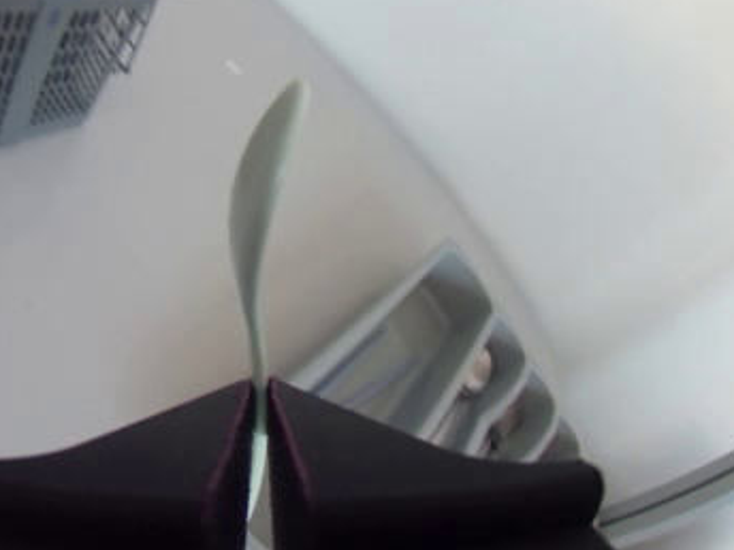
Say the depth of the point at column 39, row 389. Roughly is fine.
195 millimeters.
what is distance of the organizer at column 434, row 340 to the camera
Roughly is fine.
474 millimeters.
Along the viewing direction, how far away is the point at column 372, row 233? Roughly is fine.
502 millimeters.
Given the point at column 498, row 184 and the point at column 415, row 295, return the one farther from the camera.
The point at column 498, row 184.
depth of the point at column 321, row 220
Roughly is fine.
446 millimeters.
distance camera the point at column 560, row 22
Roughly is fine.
583 millimeters.
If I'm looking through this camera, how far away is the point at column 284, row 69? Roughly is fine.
575 millimeters.
